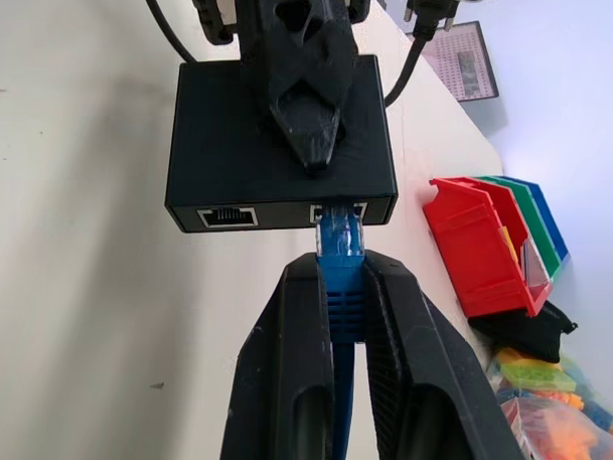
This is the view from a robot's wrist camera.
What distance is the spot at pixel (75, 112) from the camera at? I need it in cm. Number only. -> 20.1
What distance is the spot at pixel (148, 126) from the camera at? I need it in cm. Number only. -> 23.2
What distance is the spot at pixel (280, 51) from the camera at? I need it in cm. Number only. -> 10.3
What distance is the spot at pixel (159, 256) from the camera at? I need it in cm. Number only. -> 20.7
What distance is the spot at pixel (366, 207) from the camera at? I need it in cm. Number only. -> 10.9
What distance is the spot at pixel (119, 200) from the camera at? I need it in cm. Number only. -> 20.1
